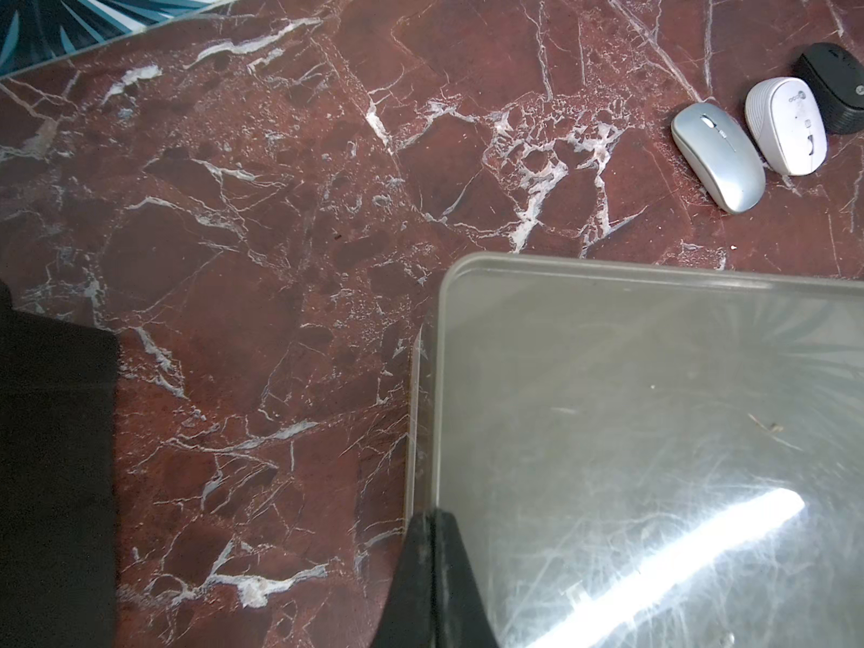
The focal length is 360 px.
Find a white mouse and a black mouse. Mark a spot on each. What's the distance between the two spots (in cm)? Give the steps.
White mouse: at (787, 125), depth ≈ 35.5 cm
Black mouse: at (839, 87), depth ≈ 36.8 cm
Gap across the image ≈ 7.8 cm
Depth gap = 36.8 - 35.5 = 1.3 cm
Total distance = sqrt(gap across the image^2 + depth gap^2) = sqrt(7.8^2 + 1.3^2) = 7.9 cm
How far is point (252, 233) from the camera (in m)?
0.317
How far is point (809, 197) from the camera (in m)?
0.378
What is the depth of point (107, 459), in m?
0.269
